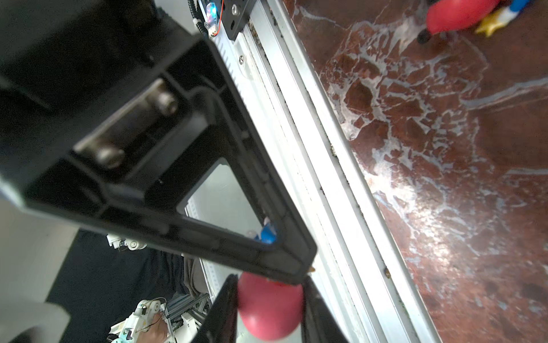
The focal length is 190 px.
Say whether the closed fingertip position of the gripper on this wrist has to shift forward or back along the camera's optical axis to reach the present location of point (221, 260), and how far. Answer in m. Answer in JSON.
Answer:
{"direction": "back", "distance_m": 0.035}

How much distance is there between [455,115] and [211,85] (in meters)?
0.141

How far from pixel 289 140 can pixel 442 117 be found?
13.2 cm

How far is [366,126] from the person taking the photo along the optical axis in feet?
0.509

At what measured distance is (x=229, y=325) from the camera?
2.82 inches

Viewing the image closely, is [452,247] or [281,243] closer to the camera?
[281,243]

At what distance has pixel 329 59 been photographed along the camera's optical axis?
0.553 ft

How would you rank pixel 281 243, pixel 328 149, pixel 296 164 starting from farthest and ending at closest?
pixel 296 164 > pixel 328 149 > pixel 281 243

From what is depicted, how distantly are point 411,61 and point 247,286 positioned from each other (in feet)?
0.522

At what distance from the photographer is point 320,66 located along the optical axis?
6.94 inches

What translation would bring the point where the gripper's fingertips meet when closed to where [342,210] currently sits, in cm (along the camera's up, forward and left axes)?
(1.6, 9.2, -7.4)

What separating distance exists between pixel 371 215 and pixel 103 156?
17.9cm

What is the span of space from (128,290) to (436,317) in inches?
35.09

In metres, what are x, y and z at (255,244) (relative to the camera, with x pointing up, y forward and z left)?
(-0.022, 0.063, 0.004)

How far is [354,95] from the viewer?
0.158 metres

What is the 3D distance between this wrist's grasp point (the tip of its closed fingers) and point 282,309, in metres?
0.022

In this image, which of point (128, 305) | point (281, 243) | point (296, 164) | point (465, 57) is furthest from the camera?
point (128, 305)

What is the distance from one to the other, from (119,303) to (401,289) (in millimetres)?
887

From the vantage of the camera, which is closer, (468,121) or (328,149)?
(468,121)

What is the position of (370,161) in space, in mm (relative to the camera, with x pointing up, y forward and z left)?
(9, 158, -85)

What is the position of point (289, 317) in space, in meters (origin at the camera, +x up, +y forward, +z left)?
(-0.052, 0.075, -0.009)

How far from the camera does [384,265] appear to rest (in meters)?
0.167

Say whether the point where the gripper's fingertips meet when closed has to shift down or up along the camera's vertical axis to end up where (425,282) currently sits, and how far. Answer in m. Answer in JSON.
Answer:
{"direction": "down", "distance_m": 0.026}

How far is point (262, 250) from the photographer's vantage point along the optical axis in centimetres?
6.4

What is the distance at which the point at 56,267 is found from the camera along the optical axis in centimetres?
8.4

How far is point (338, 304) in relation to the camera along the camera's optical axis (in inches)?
8.14

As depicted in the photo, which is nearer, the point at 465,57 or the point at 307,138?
the point at 465,57
